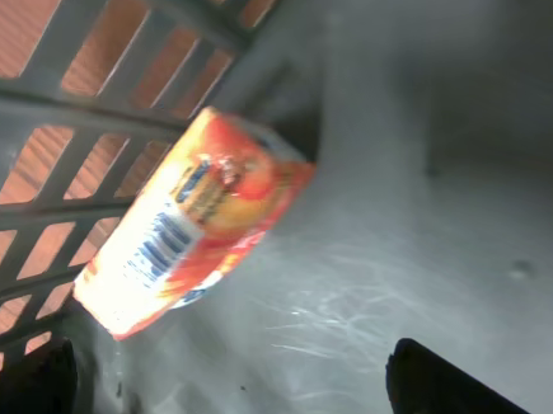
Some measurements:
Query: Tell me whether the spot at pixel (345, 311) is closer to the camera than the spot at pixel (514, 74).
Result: no
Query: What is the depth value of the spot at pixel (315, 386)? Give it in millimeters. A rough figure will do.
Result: Somewhere near 165 mm.
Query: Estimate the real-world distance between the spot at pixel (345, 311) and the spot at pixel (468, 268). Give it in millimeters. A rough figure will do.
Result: About 44 mm apart.
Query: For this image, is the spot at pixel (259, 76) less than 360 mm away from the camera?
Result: yes
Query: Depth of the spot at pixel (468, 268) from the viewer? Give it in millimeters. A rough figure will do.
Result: The depth is 145 mm.
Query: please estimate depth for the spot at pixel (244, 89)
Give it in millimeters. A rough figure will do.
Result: The camera is 151 mm from the spot at pixel (244, 89).
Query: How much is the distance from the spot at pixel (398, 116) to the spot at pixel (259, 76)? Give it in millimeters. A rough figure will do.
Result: Close to 50 mm.
